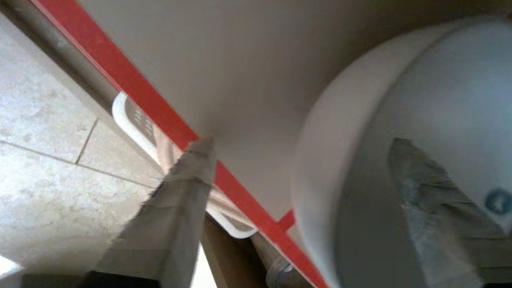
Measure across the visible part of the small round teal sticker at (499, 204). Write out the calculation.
Actual span: about 1.2 cm
Endpoints: (496, 214), (504, 190)
Apparent span = sqrt((504 - 496)^2 + (214 - 190)^2) = 25 px
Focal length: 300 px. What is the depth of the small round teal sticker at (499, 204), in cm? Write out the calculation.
Distance from the camera = focal length * actual span / apparent span = 300 * 1.2 / 25 = 14.4 cm
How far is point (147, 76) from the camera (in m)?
0.109
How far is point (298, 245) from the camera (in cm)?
17.9
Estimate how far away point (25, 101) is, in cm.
48.8
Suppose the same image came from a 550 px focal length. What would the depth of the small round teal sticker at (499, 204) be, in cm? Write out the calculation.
Distance from the camera = focal length * actual span / apparent span = 550 * 1.2 / 25 = 26.4 cm
